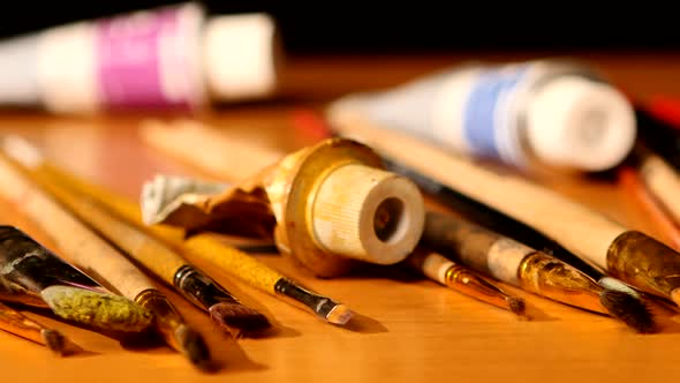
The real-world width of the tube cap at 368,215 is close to 1.5 centimeters.
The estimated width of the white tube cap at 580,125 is 1.8 centimeters.
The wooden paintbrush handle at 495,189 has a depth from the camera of 31.5 centimeters.
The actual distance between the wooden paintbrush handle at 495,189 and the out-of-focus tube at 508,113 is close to 4.5 centimeters.
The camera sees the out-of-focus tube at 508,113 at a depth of 35.6 centimeters.
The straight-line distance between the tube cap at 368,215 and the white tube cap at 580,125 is 8.3 centimeters.
